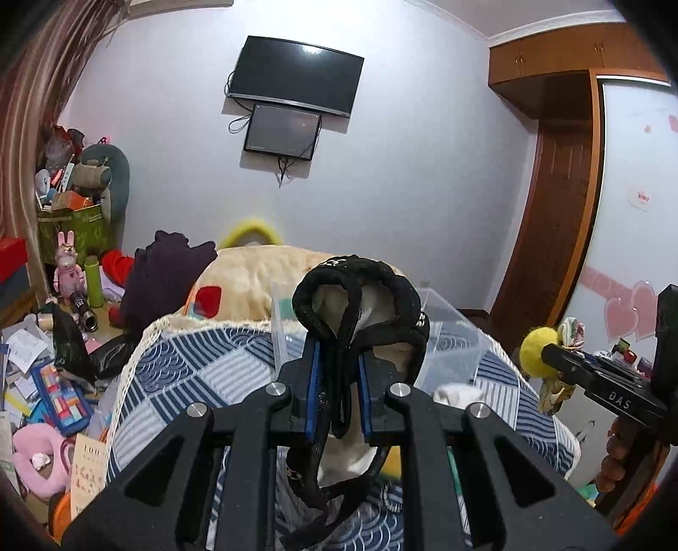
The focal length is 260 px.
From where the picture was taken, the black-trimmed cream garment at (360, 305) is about 4.4 in away.
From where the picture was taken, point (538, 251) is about 68.3 in away.
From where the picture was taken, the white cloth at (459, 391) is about 8.5 in away.
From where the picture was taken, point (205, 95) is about 43.9 in away.
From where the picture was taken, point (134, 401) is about 7.5 in away.
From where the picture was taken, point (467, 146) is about 64.1 in away.
